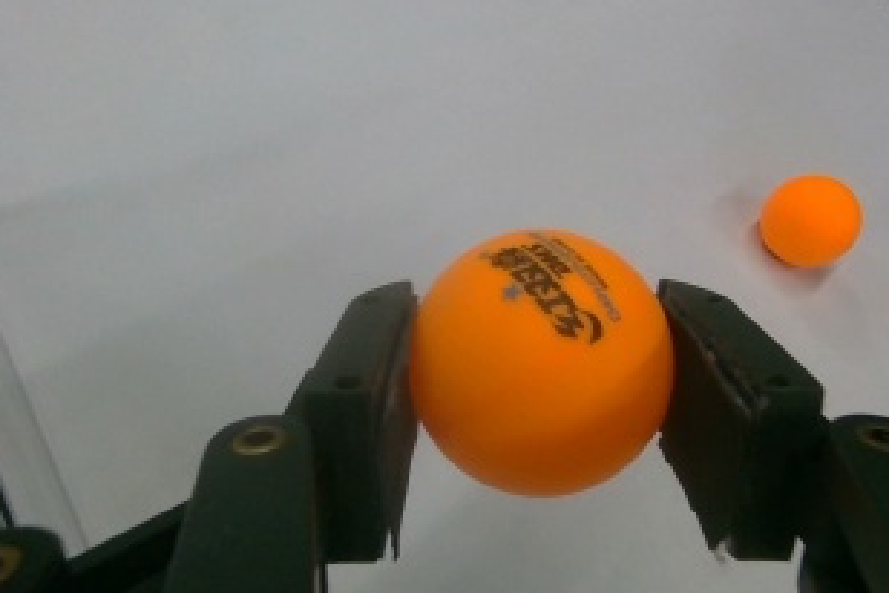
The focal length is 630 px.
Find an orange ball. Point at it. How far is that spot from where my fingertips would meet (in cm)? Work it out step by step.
Where the fingertips would meet: pixel (528, 335), depth ≈ 11.4 cm
Orange ball: pixel (539, 367), depth ≈ 6.9 cm
Ahead = object depth - fingertip depth = 6.9 - 11.4 = -4.5 cm
Right of the fingertips ≈ -0.3 cm
Down from the fingertips ≈ 0.1 cm
Straight-line distance = sqrt(ahead^2 + right^2 + down^2) = sqrt((-4.5)^2 + (-0.3)^2 + 0.1^2) = 4.5 cm
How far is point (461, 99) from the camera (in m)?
0.287
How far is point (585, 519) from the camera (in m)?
0.200
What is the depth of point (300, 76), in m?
0.268
